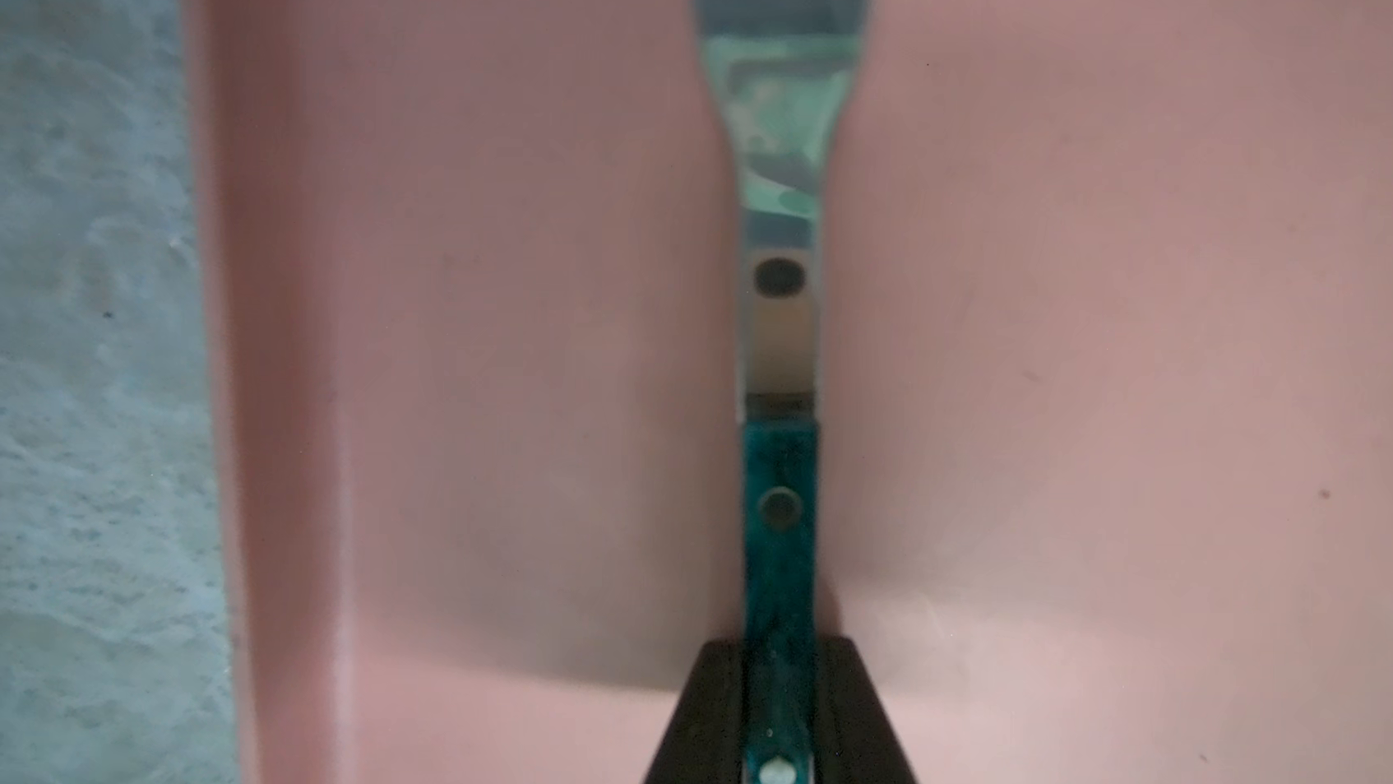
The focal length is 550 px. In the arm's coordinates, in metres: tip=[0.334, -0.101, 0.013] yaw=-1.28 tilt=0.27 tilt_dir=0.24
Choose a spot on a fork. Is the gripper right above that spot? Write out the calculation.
Fork: pixel (778, 516)
Where the gripper would land: (779, 660)
Error right in the image ≈ -0.001 m
Error up in the image ≈ 0.028 m
Image right, in the arm's axes = (cos(yaw), sin(yaw)) = (cos(-1.28), sin(-1.28)) = (0.287, -0.958)
Image up, in the arm's axes = (-sin(yaw), cos(yaw)) = (0.958, 0.287)
Move = error right × image right + error up × image up = -0.001 × (0.287, -0.958) + 0.028 × (0.958, 0.287) = (0.027, 0.009) m
Target = tip + move = (0.334, -0.101) + (0.027, 0.009) = (0.361, -0.092) m
Length of the move = √(0.027² + 0.009²) = 0.028 m
Lined up (within 0.02 m)? 0.028 ≥ 0.02, so no
